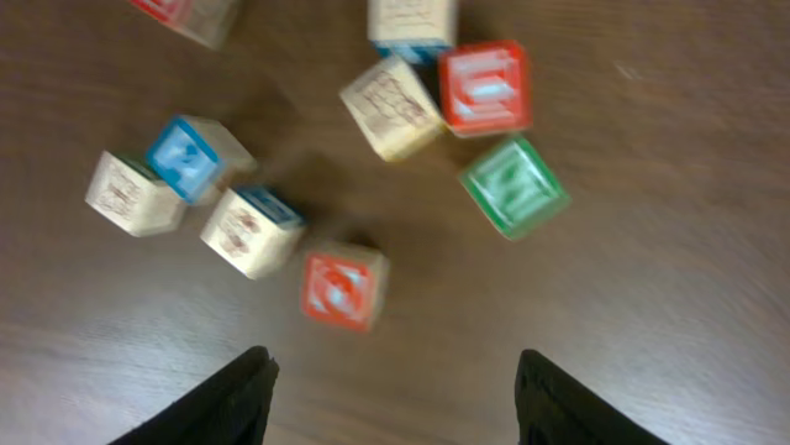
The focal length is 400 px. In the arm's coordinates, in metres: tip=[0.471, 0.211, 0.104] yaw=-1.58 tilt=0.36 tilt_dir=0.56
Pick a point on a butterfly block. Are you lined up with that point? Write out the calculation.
Butterfly block: pixel (130, 195)
Going straight down, the gripper lands at: (435, 263)
Error right in the image: about -0.150 m
Error up in the image: about 0.033 m
Image right, in the arm's axes = (cos(yaw), sin(yaw)) = (cos(-1.58), sin(-1.58)) = (-0.009, -1.000)
Image up, in the arm's axes = (-sin(yaw), cos(yaw)) = (1.000, -0.009)
Move = error right * image right + error up * image up = -0.150 * (-0.009, -1.000) + 0.033 * (1.000, -0.009) = (0.034, 0.150) m
Target = tip + move = (0.471, 0.211) + (0.034, 0.150) = (0.505, 0.361) m
Length of the move = sqrt(0.034^2 + 0.150^2) = 0.154 m
Lined up (within 0.02 m)? 0.154 >= 0.02, so no
